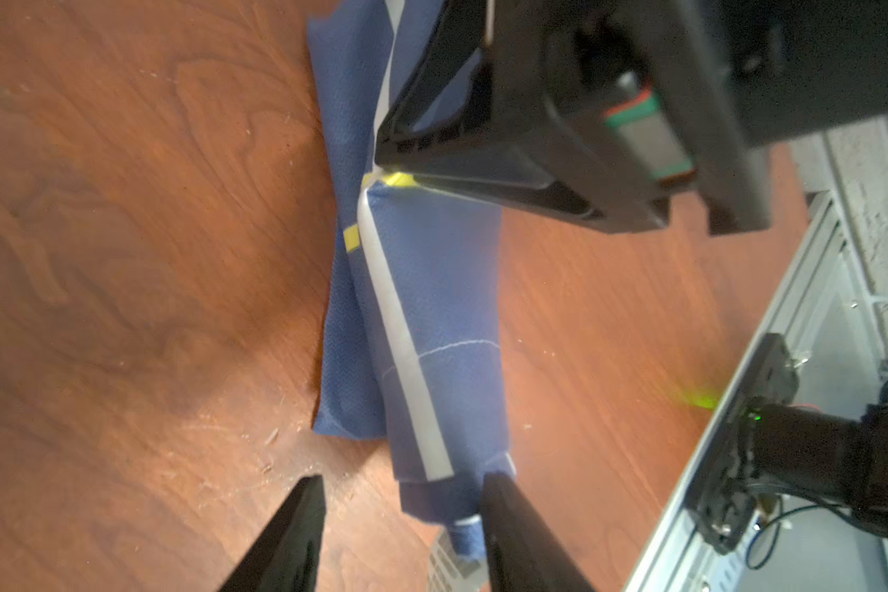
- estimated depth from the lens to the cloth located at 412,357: 11.5 centimeters
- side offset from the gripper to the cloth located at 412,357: Right by 0.1 centimeters
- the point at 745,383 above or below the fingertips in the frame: Above
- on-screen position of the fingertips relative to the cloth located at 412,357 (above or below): Below
